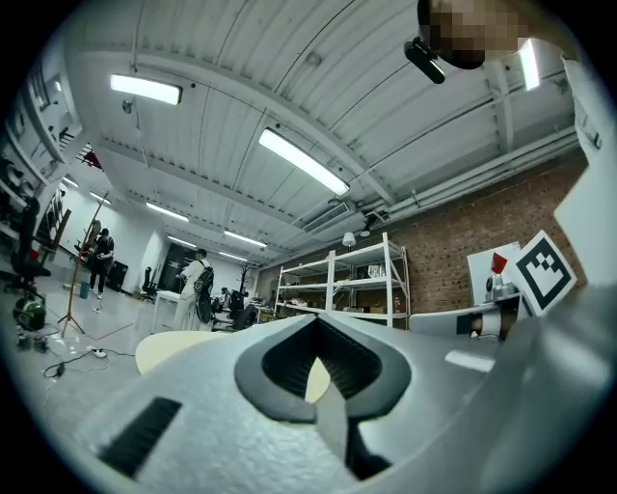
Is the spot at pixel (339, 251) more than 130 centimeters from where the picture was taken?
Yep.

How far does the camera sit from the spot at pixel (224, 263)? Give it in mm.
It's roughly 5050 millimeters from the lens.

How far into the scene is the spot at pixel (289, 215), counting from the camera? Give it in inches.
About 127.1 inches.

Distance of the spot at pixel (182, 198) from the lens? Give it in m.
Looks like 2.808 meters.

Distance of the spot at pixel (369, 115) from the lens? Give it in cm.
It's roughly 120.8 centimeters from the lens.

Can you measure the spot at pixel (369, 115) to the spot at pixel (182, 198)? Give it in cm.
I'd say 415.4 centimeters.

